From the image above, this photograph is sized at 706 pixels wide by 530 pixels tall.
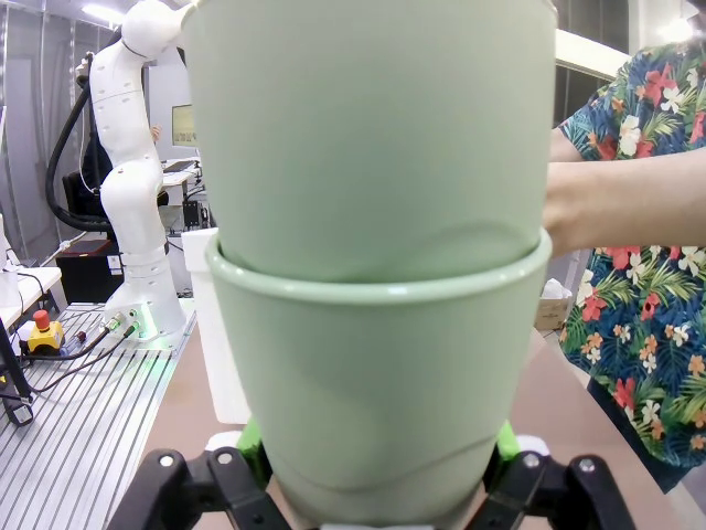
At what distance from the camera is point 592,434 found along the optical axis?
42.0 centimetres

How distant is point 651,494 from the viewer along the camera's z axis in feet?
1.027

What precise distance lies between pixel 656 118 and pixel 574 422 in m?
0.452

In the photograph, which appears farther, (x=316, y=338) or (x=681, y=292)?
(x=681, y=292)

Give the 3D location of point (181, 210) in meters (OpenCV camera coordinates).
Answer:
(-1.079, -0.423, 2.307)

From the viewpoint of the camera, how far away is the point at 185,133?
2986mm

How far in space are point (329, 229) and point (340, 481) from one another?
0.189 feet

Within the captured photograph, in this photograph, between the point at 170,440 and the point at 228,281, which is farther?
the point at 170,440

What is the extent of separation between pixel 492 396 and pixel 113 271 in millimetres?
2428

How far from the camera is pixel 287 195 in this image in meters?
0.055

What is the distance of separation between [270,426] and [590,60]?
7.189 metres

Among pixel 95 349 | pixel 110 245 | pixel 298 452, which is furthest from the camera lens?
pixel 110 245

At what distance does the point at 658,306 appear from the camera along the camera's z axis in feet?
1.499

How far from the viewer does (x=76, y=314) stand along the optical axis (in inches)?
35.22

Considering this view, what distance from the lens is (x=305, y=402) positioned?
2.77 inches

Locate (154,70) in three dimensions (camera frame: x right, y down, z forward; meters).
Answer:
(-2.742, -2.880, 4.473)

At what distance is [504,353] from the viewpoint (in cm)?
7.0

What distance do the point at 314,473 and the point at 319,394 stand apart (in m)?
0.027

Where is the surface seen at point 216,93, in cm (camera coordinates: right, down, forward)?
(-2.1, -2.8, 5.4)

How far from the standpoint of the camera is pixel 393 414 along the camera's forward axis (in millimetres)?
68

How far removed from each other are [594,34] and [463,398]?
23.472 ft

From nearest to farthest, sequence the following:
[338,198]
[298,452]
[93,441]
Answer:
[338,198]
[298,452]
[93,441]

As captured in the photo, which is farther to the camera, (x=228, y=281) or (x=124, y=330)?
(x=124, y=330)
